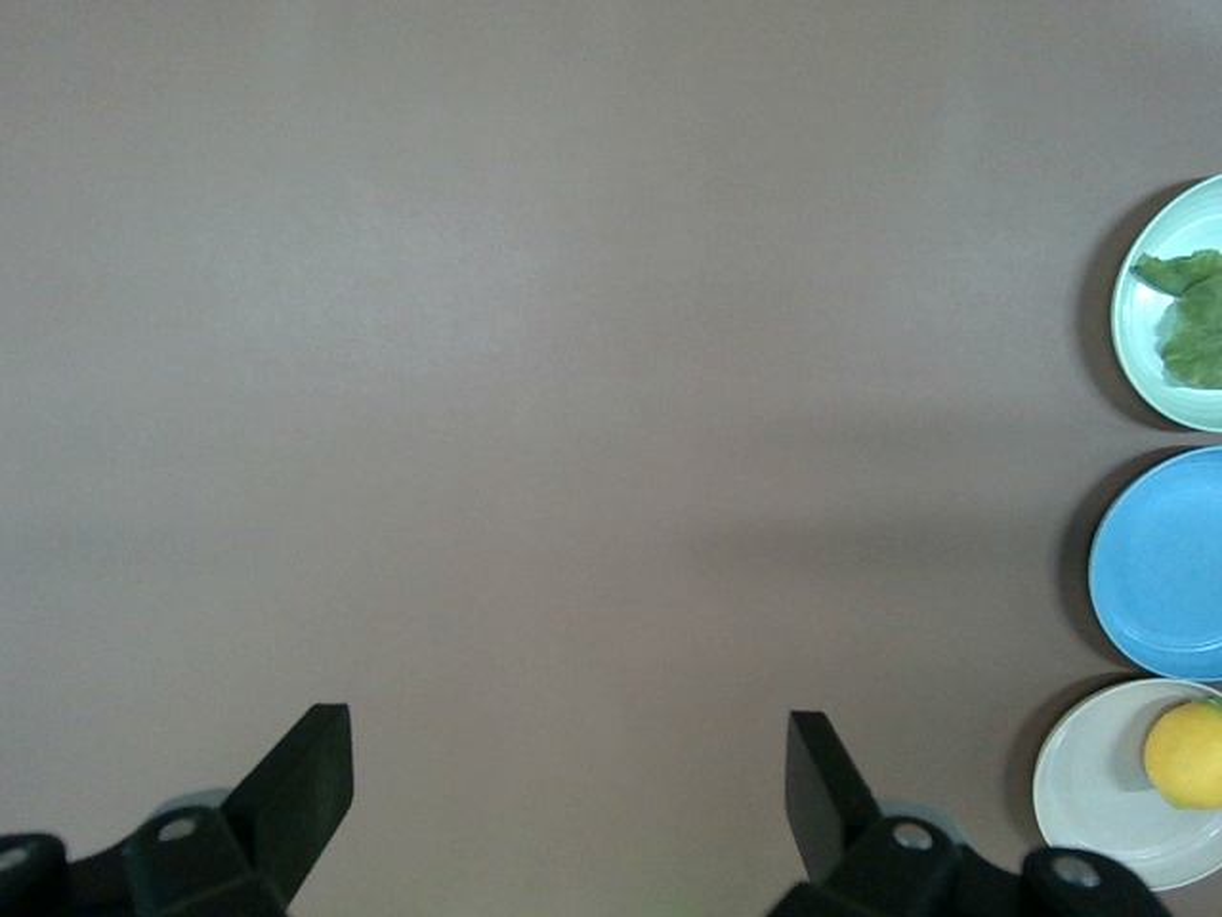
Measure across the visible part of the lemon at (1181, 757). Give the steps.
Physical size: about 8.1 cm
Endpoints: (1181, 705), (1181, 807)
Apparent size = 807 - 705 = 102 px
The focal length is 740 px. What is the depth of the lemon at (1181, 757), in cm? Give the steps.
Depth = focal length * physical size / apparent size = 740 * 8.1 / 102 = 58.8 cm
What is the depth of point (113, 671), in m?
0.653
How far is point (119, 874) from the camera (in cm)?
10.1
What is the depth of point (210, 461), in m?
0.621
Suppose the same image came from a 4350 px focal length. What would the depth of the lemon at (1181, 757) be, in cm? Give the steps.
Depth = focal length * physical size / apparent size = 4350 * 8.1 / 102 = 345.4 cm
